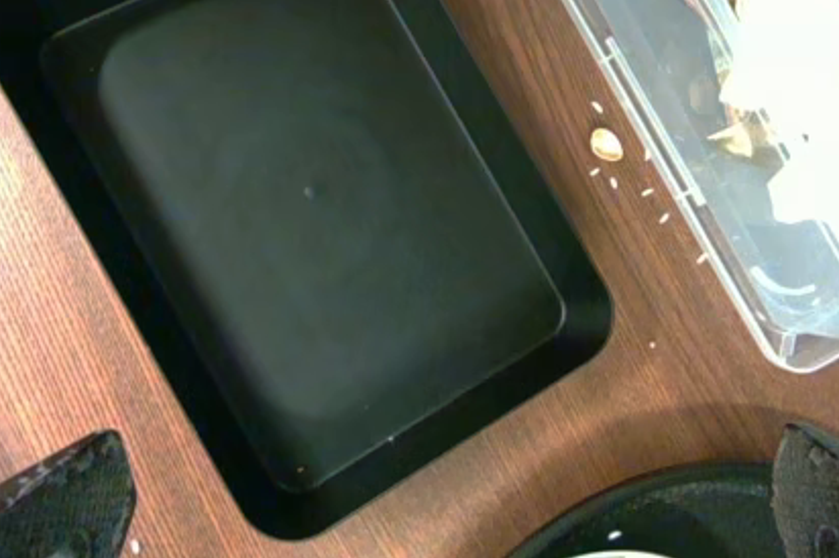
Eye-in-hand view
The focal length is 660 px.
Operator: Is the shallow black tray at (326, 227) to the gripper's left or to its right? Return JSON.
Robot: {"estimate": "left"}
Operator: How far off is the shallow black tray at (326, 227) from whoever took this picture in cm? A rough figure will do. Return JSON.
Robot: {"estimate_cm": 33}
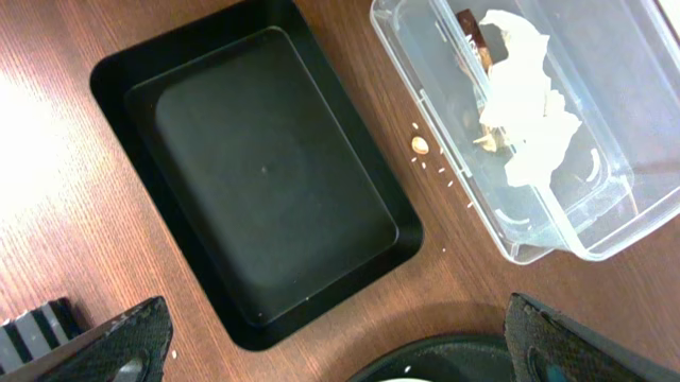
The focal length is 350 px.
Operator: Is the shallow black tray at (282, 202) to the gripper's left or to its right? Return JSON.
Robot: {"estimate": "left"}
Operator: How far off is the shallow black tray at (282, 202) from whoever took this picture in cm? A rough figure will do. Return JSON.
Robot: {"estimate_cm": 33}
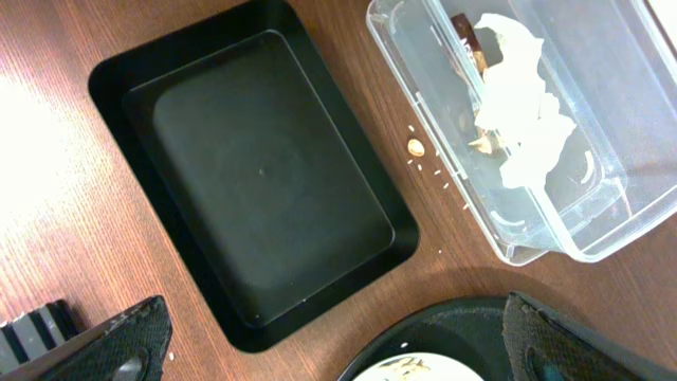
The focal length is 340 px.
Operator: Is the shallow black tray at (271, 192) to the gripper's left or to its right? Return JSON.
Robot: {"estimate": "left"}
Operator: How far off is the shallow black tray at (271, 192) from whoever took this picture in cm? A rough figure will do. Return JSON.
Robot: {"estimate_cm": 33}
